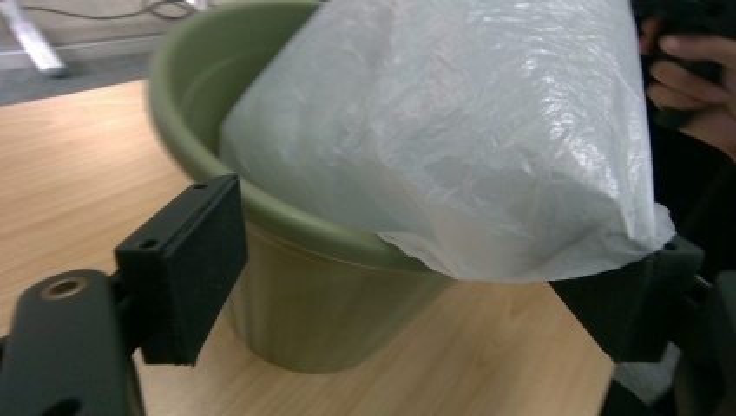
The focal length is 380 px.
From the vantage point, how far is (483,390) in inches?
12.37

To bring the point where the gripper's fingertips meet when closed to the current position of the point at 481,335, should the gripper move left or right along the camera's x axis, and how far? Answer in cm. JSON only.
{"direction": "right", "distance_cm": 10.1}

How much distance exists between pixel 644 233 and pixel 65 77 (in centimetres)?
175.8

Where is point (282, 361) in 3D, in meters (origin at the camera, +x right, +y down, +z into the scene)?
(-0.062, 0.111, 0.271)

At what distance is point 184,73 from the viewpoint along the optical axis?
19.3 centimetres

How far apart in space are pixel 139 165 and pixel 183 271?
0.362 metres

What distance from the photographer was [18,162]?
0.342 m

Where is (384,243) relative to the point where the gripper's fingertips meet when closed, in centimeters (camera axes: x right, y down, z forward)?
(0.1, 1.7, 2.9)

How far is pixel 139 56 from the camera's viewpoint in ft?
5.020

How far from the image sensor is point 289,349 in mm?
248

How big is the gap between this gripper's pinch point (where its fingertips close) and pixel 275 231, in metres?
0.048

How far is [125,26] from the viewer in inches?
64.27

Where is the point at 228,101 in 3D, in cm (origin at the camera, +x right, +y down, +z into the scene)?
(-9.1, -7.0, 24.5)

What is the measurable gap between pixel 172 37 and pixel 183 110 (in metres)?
0.035

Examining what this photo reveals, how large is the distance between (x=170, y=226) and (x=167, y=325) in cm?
1.9

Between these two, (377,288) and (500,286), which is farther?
(500,286)

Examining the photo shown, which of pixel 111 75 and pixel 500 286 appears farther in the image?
pixel 111 75

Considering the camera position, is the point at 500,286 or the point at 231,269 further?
the point at 500,286

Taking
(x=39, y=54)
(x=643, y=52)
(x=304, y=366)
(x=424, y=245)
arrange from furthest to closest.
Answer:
(x=39, y=54)
(x=643, y=52)
(x=304, y=366)
(x=424, y=245)

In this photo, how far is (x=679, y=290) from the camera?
0.074 meters

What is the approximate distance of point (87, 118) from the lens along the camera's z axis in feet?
1.307

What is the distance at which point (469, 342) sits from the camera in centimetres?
34.0

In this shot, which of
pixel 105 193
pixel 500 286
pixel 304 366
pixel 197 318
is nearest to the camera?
pixel 197 318

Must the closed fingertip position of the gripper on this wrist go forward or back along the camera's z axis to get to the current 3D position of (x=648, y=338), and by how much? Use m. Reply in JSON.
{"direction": "back", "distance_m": 0.030}

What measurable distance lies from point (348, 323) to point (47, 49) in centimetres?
172.1

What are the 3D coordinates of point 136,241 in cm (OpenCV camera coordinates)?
(-4.3, 0.6, 7.0)
